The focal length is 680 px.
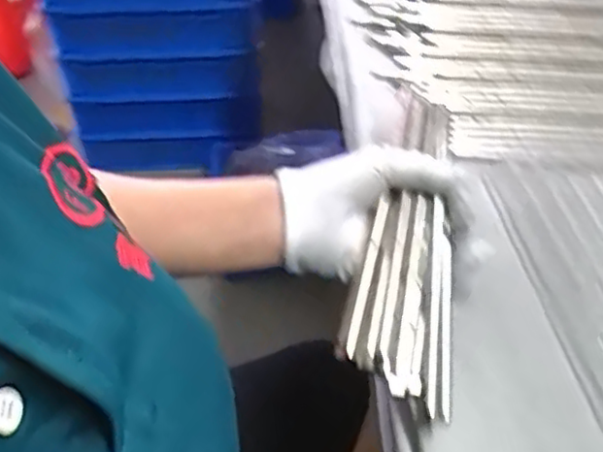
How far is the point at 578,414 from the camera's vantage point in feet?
1.237

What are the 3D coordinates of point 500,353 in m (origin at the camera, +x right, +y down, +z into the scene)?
(0.116, 0.075, 0.397)

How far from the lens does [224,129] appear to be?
1488 millimetres

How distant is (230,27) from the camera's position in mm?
1341

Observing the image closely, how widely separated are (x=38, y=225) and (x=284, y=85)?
1904mm

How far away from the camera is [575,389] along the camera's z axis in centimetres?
38.8

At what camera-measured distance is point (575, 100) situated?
55.8 cm

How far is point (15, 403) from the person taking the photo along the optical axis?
0.633 ft

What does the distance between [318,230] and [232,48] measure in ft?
3.404

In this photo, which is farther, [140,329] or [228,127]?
[228,127]

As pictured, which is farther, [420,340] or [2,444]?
[420,340]

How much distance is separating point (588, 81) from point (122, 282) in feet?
1.528

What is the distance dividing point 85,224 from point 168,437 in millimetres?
86

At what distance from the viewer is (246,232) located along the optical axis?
41.1 cm

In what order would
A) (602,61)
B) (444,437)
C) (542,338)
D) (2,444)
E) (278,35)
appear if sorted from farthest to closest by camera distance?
(278,35) > (602,61) > (542,338) > (444,437) > (2,444)

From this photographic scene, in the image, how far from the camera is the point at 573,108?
55.6 centimetres

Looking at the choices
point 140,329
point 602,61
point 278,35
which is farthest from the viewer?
point 278,35

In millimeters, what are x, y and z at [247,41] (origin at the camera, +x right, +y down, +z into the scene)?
(-110, -374, 1376)

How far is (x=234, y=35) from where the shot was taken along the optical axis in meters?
1.353

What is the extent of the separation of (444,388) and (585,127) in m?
0.285

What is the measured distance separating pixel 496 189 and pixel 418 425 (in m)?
0.203

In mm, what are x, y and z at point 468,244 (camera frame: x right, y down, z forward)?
(102, 12, 417)

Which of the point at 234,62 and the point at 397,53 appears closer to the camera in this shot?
the point at 397,53
